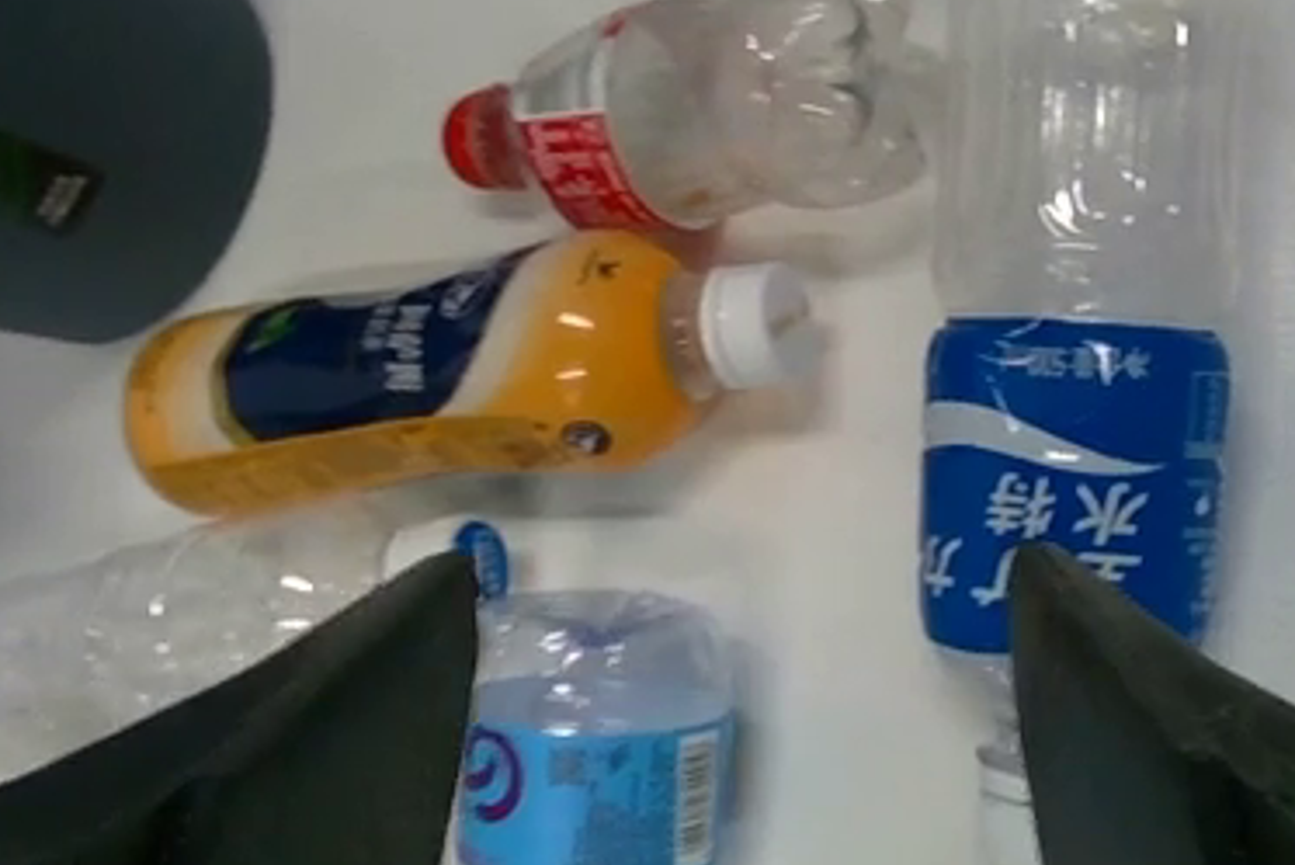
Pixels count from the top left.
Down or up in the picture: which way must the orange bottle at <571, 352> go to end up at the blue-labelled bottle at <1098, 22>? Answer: up
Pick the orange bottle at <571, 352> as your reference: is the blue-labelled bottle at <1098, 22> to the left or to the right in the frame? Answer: right
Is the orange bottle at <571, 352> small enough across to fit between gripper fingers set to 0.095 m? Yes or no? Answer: yes
